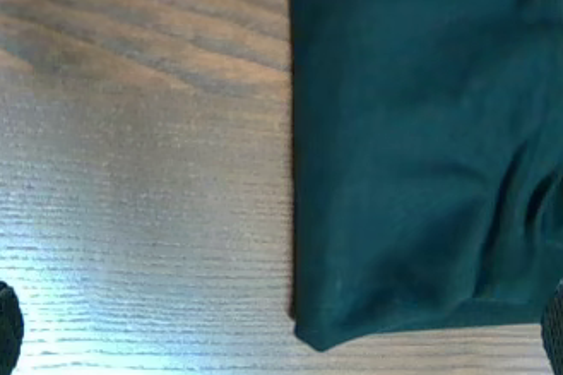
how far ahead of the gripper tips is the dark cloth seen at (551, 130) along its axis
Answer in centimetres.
21.9 cm.
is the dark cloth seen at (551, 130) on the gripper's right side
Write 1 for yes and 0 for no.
1
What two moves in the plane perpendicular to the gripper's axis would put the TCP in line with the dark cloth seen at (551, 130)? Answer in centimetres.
Right: 15.7 cm, then down: 8.1 cm.
